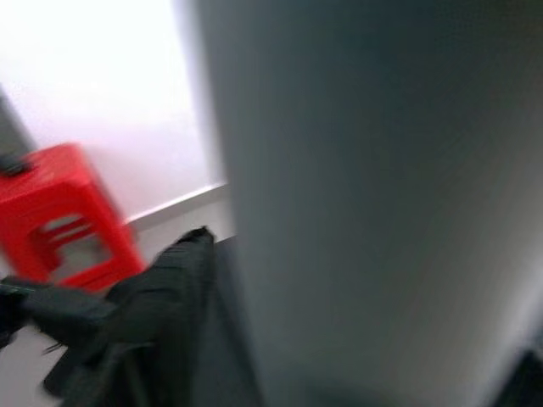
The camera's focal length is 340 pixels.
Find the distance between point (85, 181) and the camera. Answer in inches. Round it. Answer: ~33 in
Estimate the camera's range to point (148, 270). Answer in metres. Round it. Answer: ~0.08 m
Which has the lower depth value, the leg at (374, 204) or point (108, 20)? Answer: The leg at (374, 204)
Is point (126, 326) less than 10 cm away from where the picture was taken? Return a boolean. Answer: True
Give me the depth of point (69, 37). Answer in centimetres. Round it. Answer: ~85 cm
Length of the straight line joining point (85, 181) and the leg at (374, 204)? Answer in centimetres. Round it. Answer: ~91 cm
